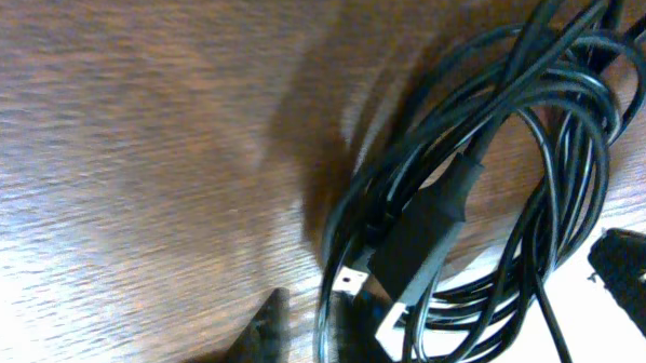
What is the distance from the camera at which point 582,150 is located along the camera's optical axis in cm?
13.0

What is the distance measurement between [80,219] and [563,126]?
0.502ft

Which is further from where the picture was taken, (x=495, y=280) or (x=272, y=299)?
(x=495, y=280)

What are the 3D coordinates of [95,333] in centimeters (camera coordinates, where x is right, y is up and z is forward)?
(-6.5, -4.3, 9.7)

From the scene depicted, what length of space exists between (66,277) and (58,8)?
0.06m

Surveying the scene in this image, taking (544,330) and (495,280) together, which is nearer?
(495,280)

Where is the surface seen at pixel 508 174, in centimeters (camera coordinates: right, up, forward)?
(6.9, 0.3, 13.2)

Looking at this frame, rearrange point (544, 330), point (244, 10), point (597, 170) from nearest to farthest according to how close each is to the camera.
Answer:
point (244, 10), point (597, 170), point (544, 330)

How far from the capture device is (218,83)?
8.0 cm

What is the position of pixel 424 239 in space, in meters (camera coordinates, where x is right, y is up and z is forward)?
(0.029, -0.016, 0.100)

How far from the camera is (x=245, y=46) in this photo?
78mm

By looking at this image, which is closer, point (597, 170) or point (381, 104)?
point (381, 104)

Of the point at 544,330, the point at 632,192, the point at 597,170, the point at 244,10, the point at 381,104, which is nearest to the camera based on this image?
the point at 244,10

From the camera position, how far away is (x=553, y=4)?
92mm

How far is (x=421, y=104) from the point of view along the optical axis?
0.336 feet

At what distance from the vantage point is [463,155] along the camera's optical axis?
9.9cm

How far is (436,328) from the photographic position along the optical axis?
14.6 centimetres

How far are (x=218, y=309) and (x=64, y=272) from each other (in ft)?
0.14

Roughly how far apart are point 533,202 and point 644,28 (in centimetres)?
6.8

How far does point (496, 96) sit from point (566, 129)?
51 millimetres

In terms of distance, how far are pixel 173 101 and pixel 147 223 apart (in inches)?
1.28

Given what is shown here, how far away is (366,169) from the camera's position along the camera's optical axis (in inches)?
3.99

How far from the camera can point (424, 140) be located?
0.320 ft
